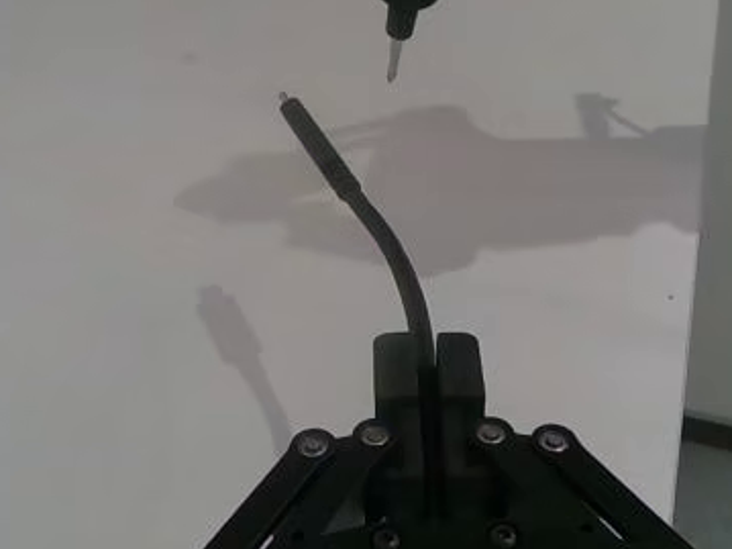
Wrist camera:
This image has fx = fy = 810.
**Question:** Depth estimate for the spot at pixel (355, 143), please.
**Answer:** About 33.2 cm.

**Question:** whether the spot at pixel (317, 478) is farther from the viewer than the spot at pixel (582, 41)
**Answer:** Nope.

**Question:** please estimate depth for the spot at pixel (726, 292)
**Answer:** About 101.5 cm.

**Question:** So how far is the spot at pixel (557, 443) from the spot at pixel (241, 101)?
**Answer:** About 25.3 cm.

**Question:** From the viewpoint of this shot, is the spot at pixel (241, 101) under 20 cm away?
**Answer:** Nope.

